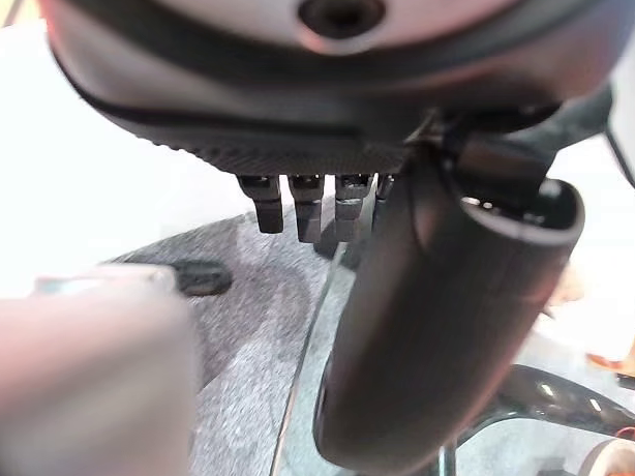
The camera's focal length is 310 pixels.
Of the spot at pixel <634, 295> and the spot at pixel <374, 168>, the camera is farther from the spot at pixel <634, 295>.
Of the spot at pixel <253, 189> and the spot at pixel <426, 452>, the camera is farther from the spot at pixel <253, 189>.
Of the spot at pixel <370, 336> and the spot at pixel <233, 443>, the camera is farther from the spot at pixel <233, 443>.
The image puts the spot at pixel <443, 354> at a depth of 6.1 cm.
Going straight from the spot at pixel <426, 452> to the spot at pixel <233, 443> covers 65.2 cm.
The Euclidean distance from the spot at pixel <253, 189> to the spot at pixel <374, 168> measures 5.7 cm.
